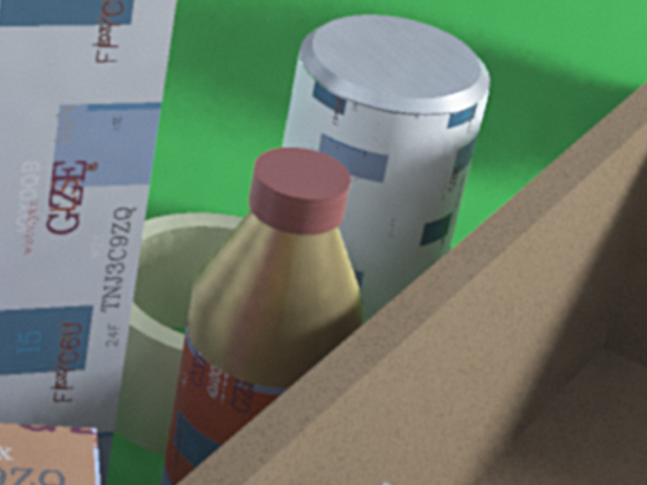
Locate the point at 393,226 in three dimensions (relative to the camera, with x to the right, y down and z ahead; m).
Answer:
(0.027, -0.006, 0.819)

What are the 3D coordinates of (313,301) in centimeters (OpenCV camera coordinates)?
(-0.3, 1.8, 65.2)

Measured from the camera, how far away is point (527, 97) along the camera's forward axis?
1.045 metres

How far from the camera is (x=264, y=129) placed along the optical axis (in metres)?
0.977

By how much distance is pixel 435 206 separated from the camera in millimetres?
822

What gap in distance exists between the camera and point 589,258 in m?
0.792

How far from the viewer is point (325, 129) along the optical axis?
805mm

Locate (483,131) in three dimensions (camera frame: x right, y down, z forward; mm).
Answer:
(76, -53, 1010)

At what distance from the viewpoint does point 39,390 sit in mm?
644

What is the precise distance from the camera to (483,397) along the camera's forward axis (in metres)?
0.745

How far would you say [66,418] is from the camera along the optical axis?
654 mm

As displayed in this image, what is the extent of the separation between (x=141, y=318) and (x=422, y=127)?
0.428 feet

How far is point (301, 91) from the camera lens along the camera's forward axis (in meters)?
0.813
